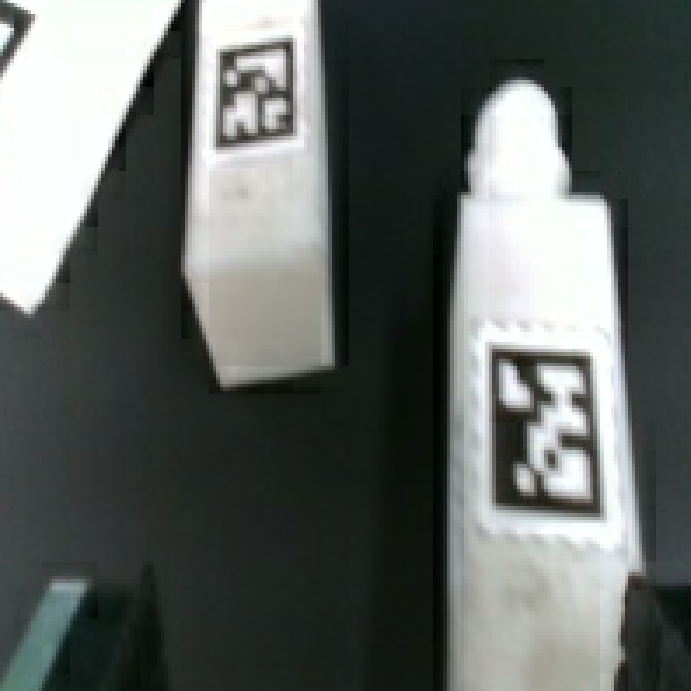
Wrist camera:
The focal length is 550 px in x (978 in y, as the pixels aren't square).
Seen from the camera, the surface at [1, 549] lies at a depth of 138 millimetres.
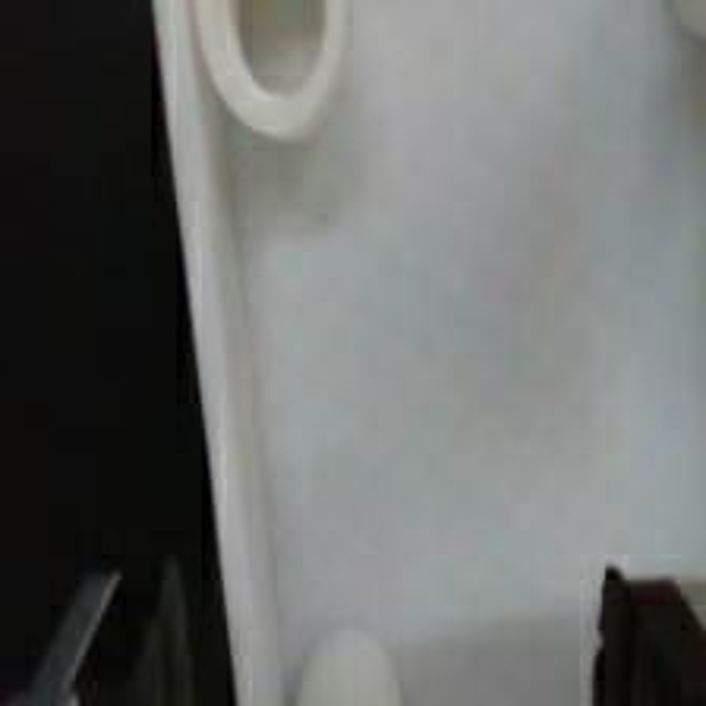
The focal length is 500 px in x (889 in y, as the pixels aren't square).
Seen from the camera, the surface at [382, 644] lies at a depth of 155 millimetres.
